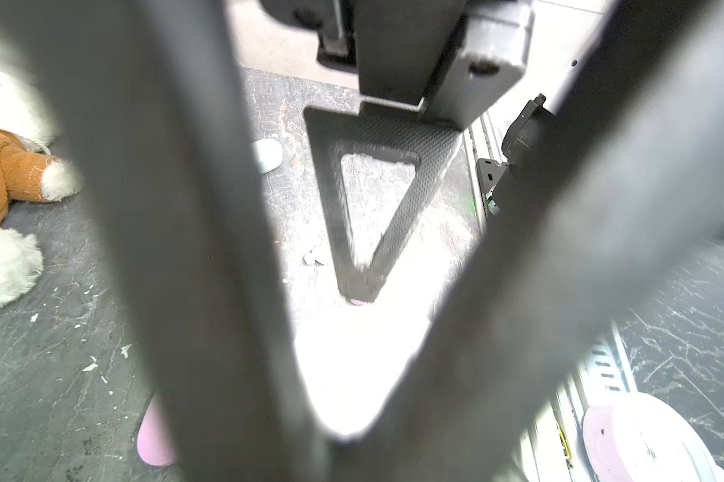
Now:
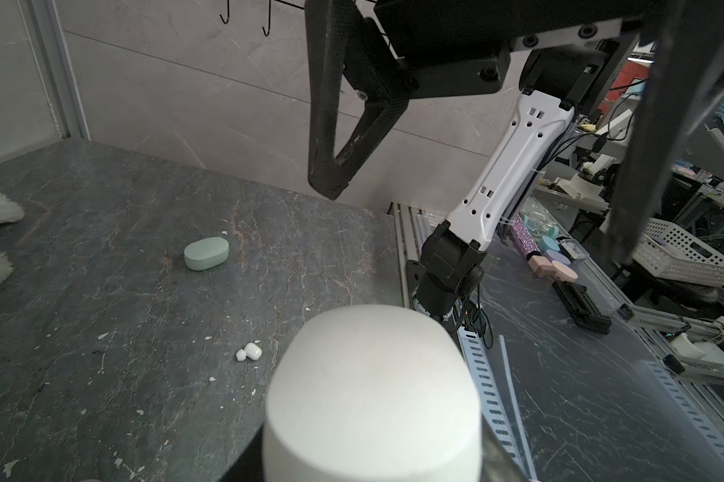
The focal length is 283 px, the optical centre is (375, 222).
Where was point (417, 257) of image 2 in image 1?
[489, 155]
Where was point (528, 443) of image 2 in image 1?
[627, 354]
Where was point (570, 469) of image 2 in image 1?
[677, 382]
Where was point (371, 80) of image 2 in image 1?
moved
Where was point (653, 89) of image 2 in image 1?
moved
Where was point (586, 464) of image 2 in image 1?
[697, 379]
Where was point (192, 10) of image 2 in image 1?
out of view
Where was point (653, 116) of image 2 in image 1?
moved
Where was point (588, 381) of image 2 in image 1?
[704, 292]
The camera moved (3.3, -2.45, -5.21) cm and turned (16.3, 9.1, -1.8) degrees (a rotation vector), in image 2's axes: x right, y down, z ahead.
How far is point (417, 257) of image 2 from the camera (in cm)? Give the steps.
In image 1: (489, 155)
Lens distortion: small
With the camera's turn undone = (489, 155) rotated by (-16.3, -9.1, 1.8) degrees = (438, 241)
Parallax in x = 438 − 417 = 21 px
Pixels from centre = 438 − 375 = 63 px
Depth = (focal length × move right − pixels from centre × move ahead) ÷ parallax = (283 × 3.3 − 63 × (-5.21)) ÷ 21 = (933.9 − (-328.23)) ÷ 21 = 1262.13 ÷ 21 = 60.1 cm
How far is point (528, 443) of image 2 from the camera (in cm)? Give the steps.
In image 1: (627, 354)
Lens distortion: small, but non-square pixels can throw off triangulation
Depth by eye ≈ 35.1 cm
